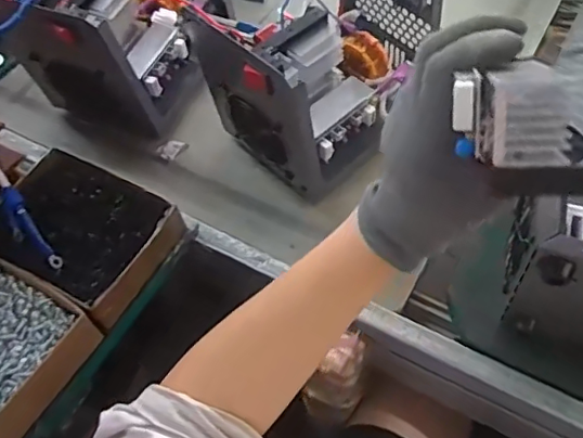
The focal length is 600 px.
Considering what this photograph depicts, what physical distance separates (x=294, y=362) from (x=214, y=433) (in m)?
0.068

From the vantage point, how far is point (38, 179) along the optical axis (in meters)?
0.655

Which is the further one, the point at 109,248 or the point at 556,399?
the point at 109,248

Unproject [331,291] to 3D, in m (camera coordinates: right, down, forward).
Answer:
(0.026, 0.046, 0.389)

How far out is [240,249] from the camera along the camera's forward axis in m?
0.622

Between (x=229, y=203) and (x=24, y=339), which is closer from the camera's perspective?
(x=24, y=339)

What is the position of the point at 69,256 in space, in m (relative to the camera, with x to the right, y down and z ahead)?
(-0.220, 0.037, 0.617)

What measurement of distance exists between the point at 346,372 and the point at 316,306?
0.213m

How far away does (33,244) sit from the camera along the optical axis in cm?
58.7

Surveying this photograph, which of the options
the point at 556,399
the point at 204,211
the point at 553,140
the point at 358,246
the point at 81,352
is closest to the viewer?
the point at 553,140

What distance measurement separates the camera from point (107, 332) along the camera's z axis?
22.95 inches

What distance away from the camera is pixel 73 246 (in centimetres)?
62.0

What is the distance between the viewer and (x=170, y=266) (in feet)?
2.086

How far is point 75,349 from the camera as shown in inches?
21.80

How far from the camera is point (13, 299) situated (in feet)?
1.895

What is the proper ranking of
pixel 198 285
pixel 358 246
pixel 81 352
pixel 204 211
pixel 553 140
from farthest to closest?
pixel 198 285 > pixel 204 211 > pixel 81 352 > pixel 358 246 > pixel 553 140

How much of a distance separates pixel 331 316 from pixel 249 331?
0.054 metres

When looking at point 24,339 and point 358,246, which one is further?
point 24,339

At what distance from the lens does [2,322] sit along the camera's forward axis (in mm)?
567

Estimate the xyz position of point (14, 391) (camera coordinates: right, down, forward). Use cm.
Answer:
(-23.1, 14.4, 52.3)

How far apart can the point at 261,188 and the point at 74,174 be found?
199 mm

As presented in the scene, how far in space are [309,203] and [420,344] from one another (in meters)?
0.186

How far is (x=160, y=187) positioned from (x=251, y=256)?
14.2 centimetres
